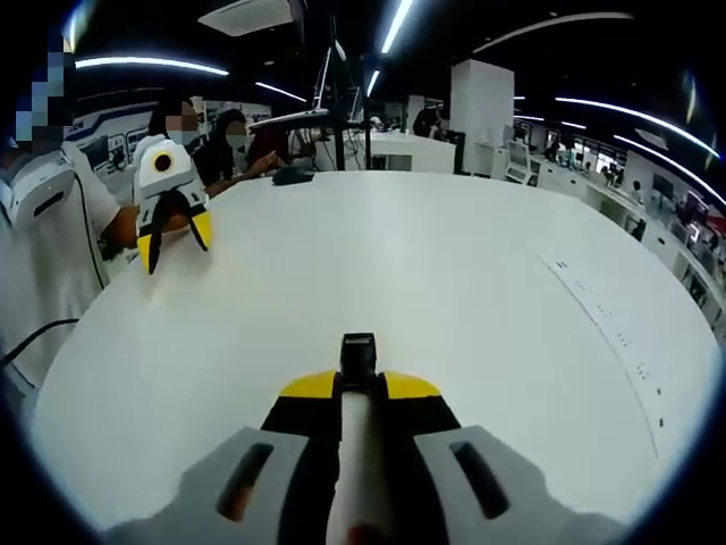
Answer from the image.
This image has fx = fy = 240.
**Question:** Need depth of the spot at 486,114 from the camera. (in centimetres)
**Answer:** 324.3 centimetres

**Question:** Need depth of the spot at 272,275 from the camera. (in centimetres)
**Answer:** 21.4 centimetres

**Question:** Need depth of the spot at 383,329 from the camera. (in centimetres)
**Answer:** 15.8 centimetres

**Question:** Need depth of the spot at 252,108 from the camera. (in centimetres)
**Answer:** 452.9 centimetres

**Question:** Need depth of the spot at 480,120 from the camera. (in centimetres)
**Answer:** 333.8 centimetres

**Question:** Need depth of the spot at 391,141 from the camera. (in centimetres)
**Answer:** 181.3 centimetres

